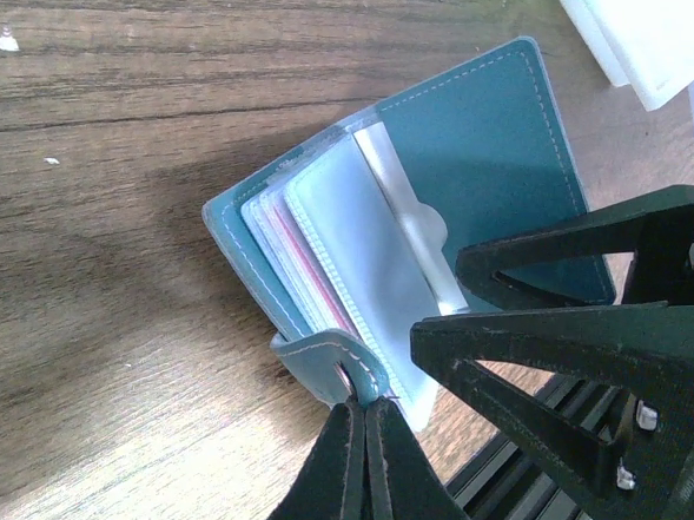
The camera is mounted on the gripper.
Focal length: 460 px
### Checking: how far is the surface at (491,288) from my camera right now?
Roughly 17.5 cm

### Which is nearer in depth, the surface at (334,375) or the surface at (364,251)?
The surface at (334,375)

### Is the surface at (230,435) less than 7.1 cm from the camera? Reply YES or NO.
NO

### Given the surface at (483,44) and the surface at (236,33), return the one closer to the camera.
The surface at (236,33)

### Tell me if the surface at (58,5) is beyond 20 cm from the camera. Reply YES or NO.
NO

